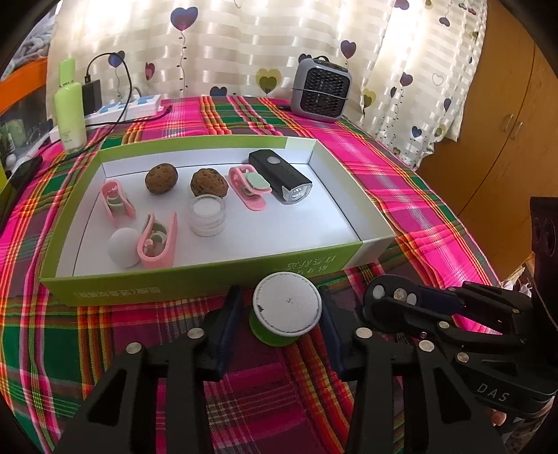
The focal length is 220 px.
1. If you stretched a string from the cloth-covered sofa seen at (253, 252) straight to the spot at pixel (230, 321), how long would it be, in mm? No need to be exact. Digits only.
not found
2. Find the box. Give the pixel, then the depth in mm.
(209, 279), 107 mm
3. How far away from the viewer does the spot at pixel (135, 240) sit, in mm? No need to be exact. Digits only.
113
